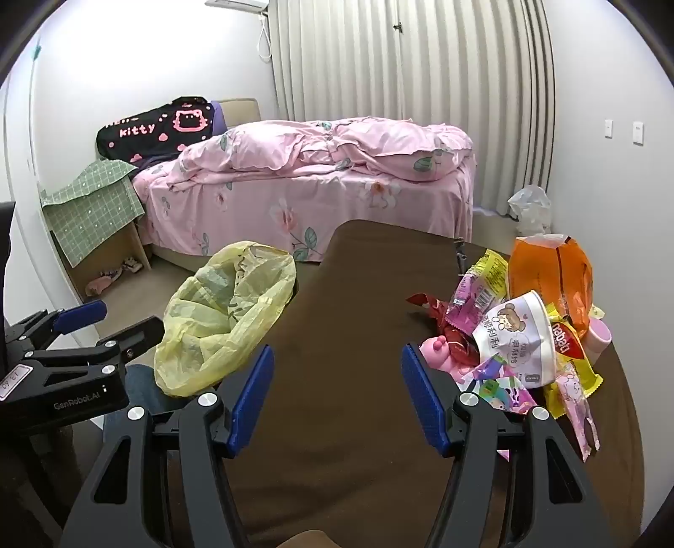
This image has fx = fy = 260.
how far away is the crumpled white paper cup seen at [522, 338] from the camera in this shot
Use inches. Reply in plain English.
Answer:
The crumpled white paper cup seen at [522, 338] appears at a camera distance of 8.1 in.
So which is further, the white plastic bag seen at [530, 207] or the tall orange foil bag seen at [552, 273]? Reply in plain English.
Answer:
In terms of distance to the camera, between the white plastic bag seen at [530, 207] and the tall orange foil bag seen at [552, 273] the larger belongs to the white plastic bag.
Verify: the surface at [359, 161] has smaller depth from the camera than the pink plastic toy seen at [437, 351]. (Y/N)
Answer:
N
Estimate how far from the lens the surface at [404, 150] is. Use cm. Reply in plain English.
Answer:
The surface at [404, 150] has a depth from the camera of 48.9 cm.
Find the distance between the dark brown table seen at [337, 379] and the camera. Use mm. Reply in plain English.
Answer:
The dark brown table seen at [337, 379] lies at roughly 237 mm from the camera.
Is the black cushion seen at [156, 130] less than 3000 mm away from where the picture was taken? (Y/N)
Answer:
Y
